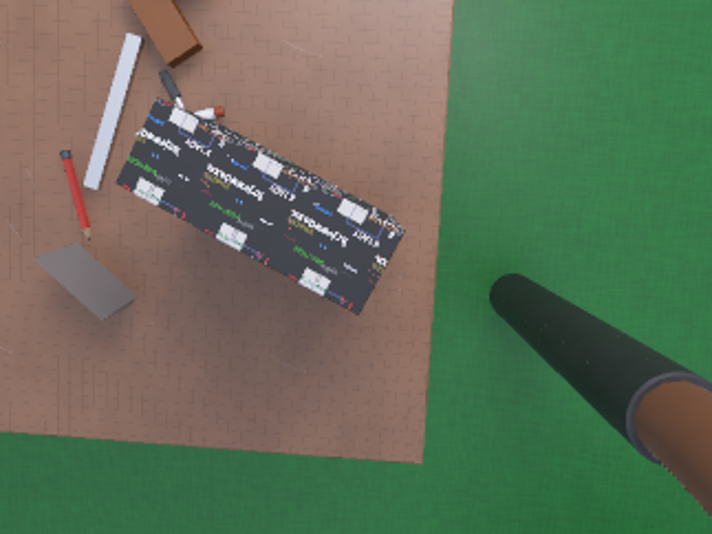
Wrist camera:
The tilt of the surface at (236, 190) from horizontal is 0 deg.
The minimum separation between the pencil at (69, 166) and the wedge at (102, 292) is 1.2 cm.
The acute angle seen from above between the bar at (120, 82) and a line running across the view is 71 deg.
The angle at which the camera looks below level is 84 deg.
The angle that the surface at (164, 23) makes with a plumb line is 90 deg.
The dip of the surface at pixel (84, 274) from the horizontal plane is 79 deg.
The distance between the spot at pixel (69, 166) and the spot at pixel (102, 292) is 12.6 cm.
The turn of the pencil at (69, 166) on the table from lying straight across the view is 77 deg.
